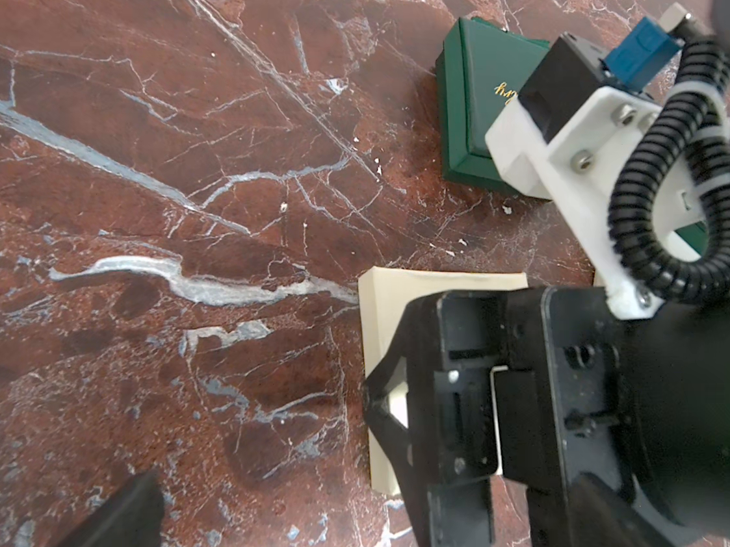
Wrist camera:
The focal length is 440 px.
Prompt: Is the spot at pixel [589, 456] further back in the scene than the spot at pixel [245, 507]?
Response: no

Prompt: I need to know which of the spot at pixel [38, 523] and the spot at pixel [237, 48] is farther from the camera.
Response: the spot at pixel [237, 48]

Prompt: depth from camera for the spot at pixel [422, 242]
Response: 23.8 centimeters

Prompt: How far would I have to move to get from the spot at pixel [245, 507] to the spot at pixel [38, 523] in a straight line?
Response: 6.7 centimeters

